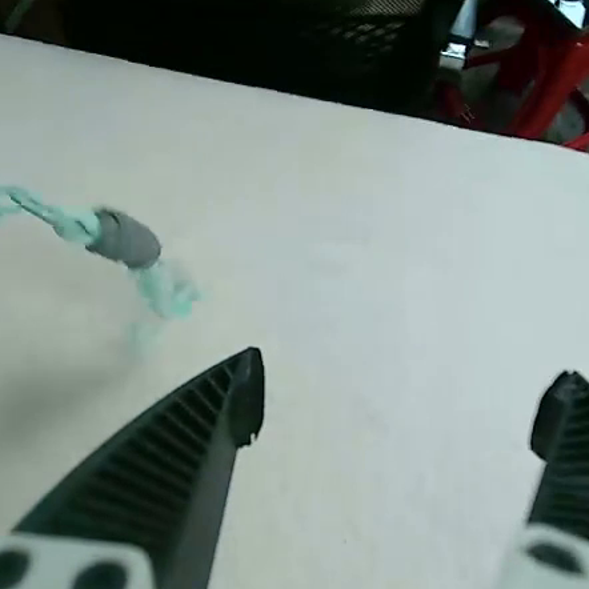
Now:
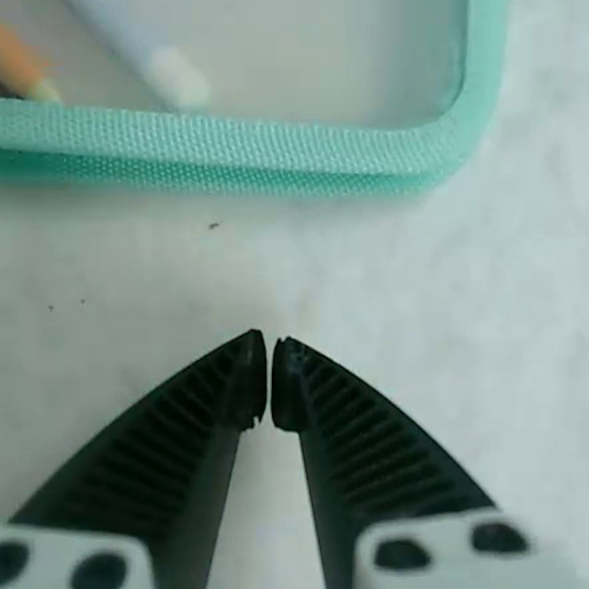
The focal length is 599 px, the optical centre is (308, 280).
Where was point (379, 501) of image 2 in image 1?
on the gripper
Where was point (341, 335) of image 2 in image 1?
out of view
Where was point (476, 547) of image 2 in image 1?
on the gripper
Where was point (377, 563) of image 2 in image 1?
on the gripper
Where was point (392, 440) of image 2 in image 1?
on the gripper
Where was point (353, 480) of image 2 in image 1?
on the gripper
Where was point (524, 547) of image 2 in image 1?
on the gripper
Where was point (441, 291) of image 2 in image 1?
out of view
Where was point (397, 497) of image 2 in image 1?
on the gripper
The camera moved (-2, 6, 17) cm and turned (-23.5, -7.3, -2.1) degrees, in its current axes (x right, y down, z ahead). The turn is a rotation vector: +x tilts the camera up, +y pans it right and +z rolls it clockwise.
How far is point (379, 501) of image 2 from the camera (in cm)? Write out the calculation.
In image 1: it moves with the camera, so can't triangulate
Estimated depth ~ 8.9 cm
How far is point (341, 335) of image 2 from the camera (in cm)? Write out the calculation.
In image 1: out of view, so can't triangulate
Estimated depth ~ 16.3 cm
